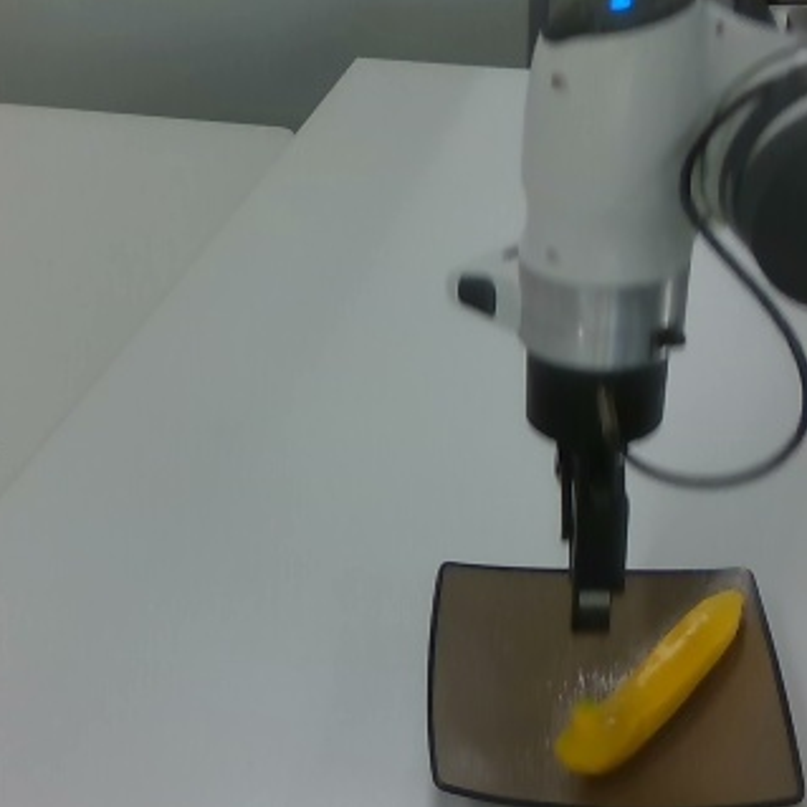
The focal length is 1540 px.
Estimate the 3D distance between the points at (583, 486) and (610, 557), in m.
0.042
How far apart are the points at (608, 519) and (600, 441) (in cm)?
4.3
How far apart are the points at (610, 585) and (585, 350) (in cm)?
13.2
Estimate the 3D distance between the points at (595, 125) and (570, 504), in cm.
22.3
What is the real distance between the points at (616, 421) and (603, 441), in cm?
1.3
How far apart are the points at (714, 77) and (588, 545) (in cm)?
24.5
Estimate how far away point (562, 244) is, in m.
0.765
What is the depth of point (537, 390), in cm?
82.8
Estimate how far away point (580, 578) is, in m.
0.826
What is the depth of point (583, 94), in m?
0.719
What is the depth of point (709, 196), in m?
0.765
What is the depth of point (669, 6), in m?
0.709
